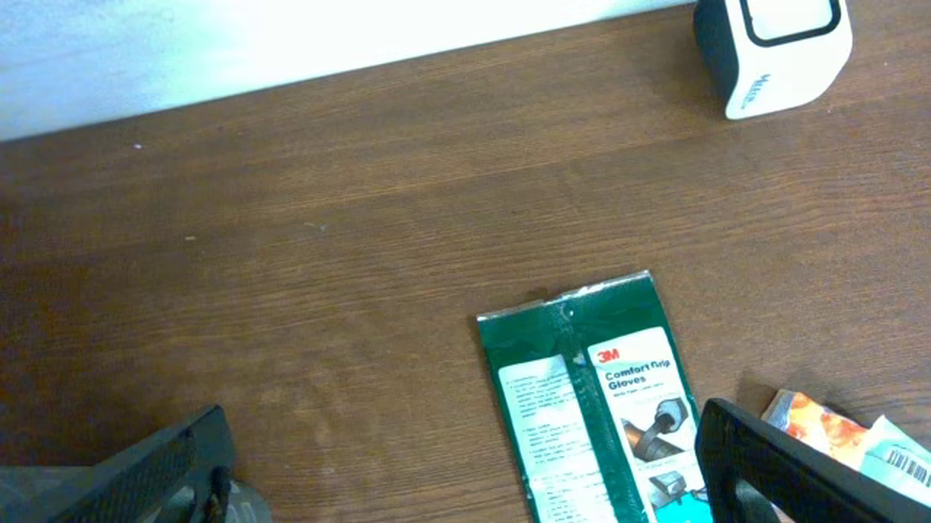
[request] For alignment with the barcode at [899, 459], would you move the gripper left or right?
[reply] right
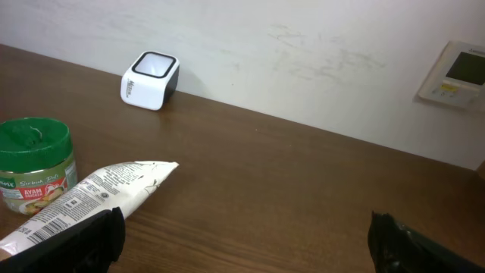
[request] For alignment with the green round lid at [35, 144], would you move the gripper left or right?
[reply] left
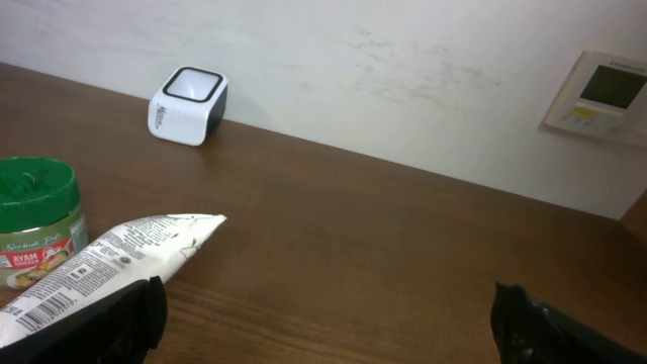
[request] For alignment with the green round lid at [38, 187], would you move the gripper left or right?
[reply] left
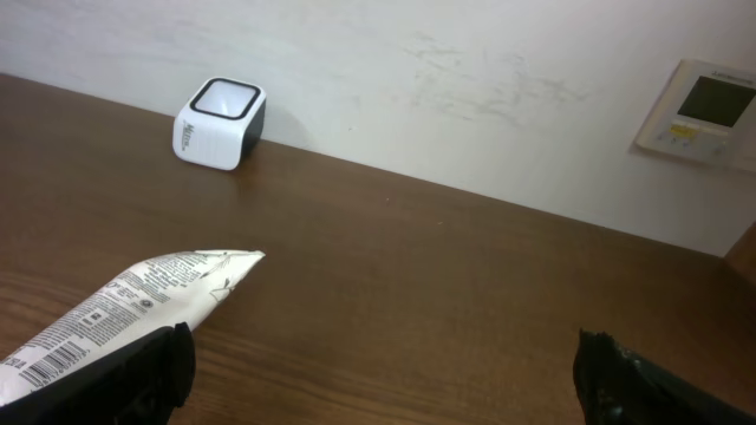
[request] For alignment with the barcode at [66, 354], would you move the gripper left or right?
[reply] left
